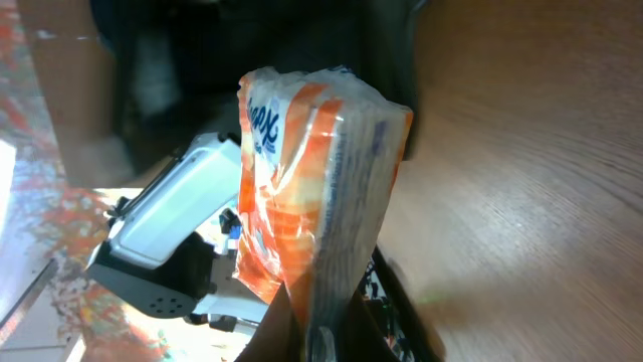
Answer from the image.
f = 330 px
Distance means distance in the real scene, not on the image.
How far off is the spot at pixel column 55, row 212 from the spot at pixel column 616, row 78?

About 297.0 centimeters

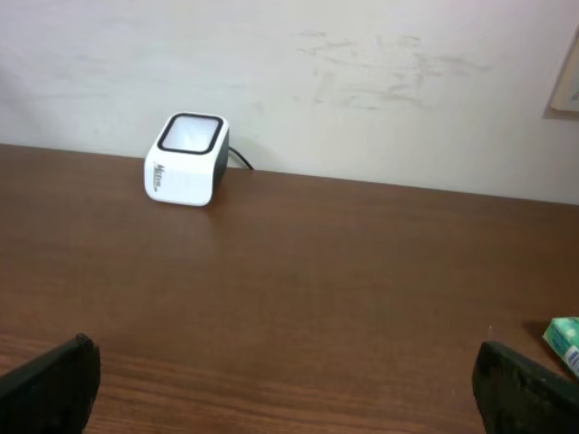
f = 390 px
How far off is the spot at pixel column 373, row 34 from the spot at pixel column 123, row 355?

About 49.3 centimeters

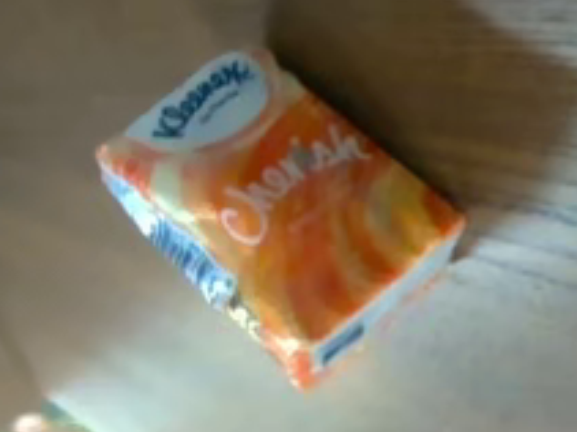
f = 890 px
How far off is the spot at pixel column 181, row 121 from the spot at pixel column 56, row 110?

About 21.8 centimeters

